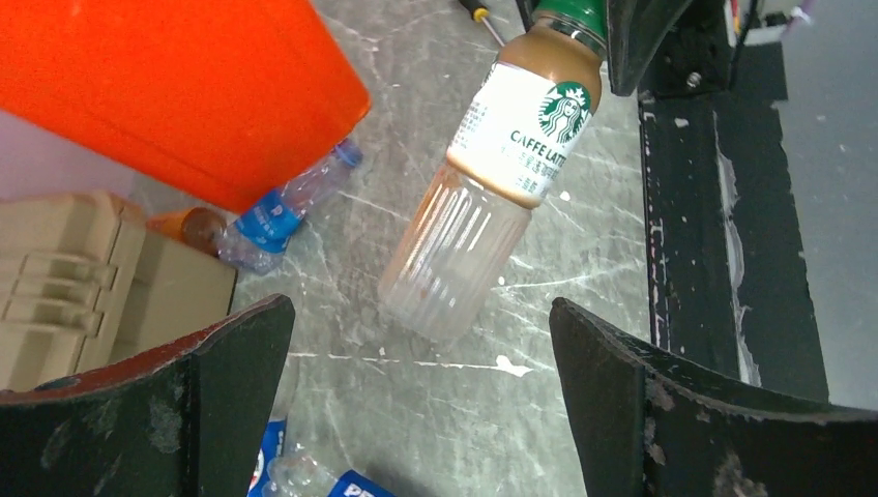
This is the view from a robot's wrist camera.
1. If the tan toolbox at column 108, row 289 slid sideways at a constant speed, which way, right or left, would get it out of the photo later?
right
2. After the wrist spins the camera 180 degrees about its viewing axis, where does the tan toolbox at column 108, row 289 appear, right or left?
right
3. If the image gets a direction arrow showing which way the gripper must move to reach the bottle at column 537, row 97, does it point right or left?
right
